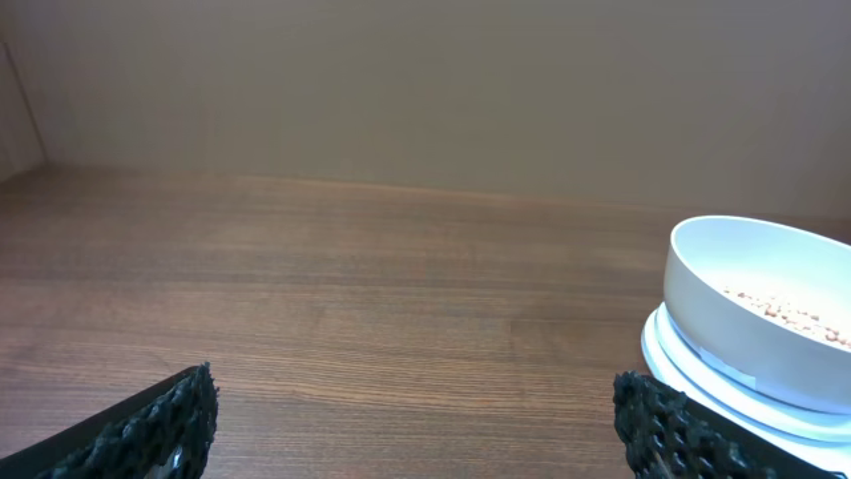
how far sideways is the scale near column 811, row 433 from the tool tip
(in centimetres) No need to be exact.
24 right

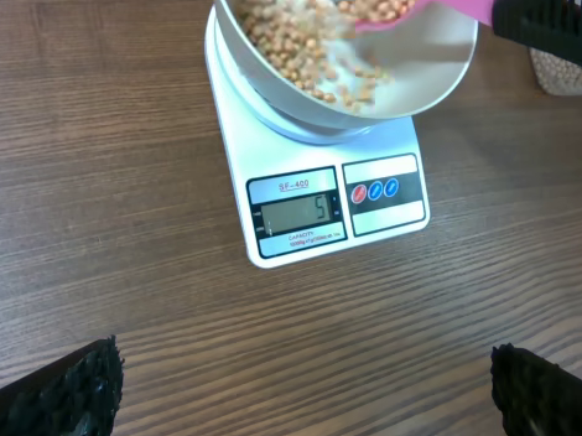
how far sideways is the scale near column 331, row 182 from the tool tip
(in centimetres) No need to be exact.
1 right

